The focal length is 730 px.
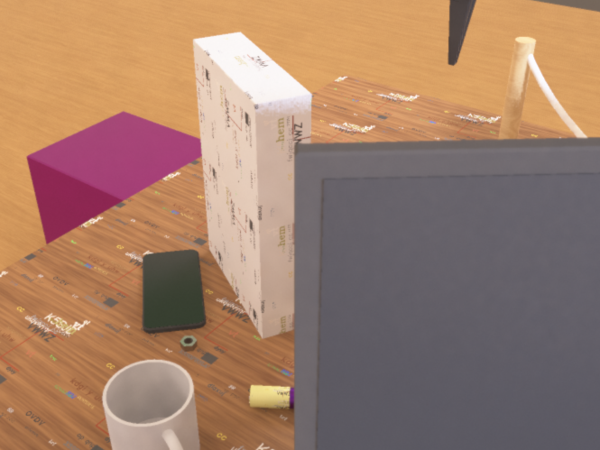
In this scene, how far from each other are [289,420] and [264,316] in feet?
0.406

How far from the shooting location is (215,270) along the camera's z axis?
2.991 feet

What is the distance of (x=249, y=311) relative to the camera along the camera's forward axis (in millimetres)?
833

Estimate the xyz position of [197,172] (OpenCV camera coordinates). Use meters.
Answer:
(-0.158, -0.080, 1.119)

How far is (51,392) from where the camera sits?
0.739 meters

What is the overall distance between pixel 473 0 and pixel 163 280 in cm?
67.9

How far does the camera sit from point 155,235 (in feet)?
3.201

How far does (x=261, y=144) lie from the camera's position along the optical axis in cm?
67.7

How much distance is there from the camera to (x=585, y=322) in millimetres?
269

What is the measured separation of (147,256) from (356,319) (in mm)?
692

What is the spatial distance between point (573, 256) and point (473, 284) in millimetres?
34

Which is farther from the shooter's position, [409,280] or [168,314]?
[168,314]

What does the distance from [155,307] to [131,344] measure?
5.9cm

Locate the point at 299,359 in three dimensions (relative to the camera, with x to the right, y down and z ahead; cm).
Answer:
(0.0, 5.0, 27.4)

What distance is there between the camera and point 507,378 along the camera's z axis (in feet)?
0.929

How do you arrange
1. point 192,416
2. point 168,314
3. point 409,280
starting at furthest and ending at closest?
point 168,314 → point 192,416 → point 409,280

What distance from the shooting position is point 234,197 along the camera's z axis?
0.784 meters

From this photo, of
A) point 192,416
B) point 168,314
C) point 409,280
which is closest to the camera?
point 409,280

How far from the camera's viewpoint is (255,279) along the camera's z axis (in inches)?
30.65

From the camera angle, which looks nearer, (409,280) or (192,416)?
(409,280)

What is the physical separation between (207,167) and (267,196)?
17.6 cm

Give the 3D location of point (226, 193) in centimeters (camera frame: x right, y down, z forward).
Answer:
(-8.1, -3.5, 80.8)
